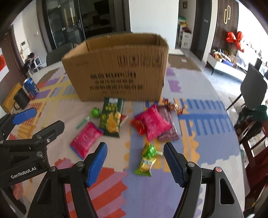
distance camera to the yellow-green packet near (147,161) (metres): 0.171
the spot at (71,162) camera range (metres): 0.181
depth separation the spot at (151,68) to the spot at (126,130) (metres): 0.043
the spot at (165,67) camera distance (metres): 0.180
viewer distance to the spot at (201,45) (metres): 1.926
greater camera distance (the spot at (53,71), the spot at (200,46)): spot at (200,46)
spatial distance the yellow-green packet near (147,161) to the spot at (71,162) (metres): 0.165
